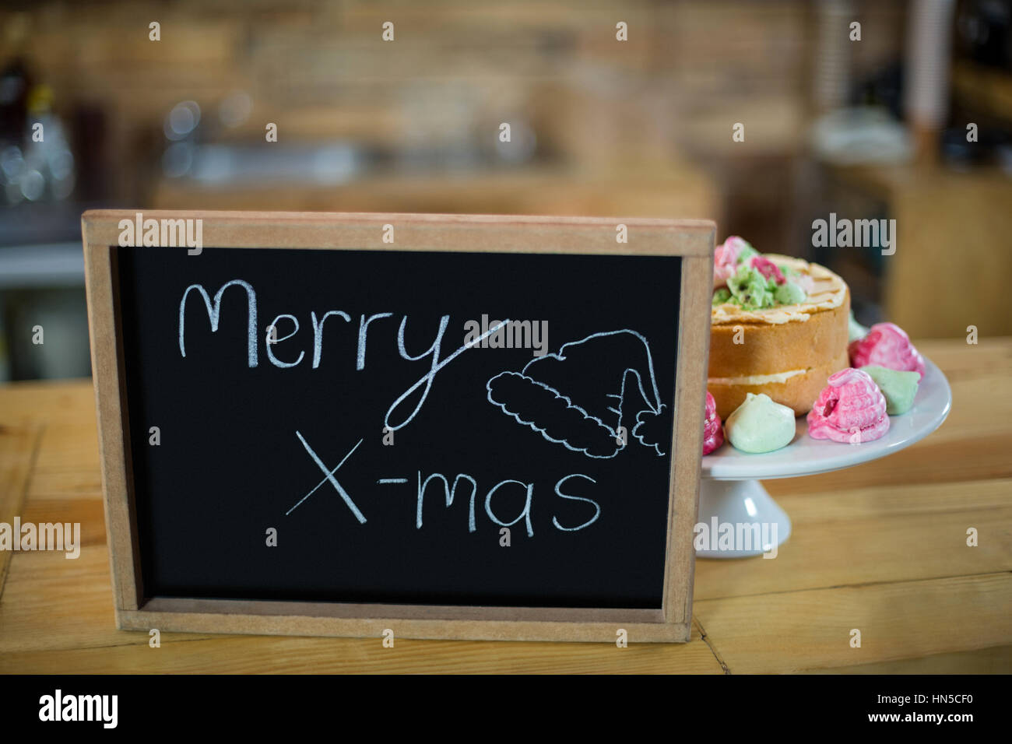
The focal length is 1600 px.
### Can you tell how far the chalkboard sign is from the camera?
(A) 1910 millimeters (B) 454 millimeters (C) 931 millimeters
(C) 931 millimeters

### Give me the depth of the cake stand at (796,461).
(A) 960 millimeters (B) 673 millimeters (C) 472 millimeters
(A) 960 millimeters

### the depth at the wooden frame of chalkboard?
(A) 440 millimeters (B) 891 millimeters (C) 217 millimeters
(B) 891 millimeters

### how far apart the chalkboard sign at (402,424) and the wooden frame of chalkboard at (405,241)
(A) 58 millimeters (B) 111 millimeters (C) 213 millimeters
(B) 111 millimeters

### For this image, determine the depth of the cake.
(A) 1030 millimeters (B) 2146 millimeters
(A) 1030 millimeters

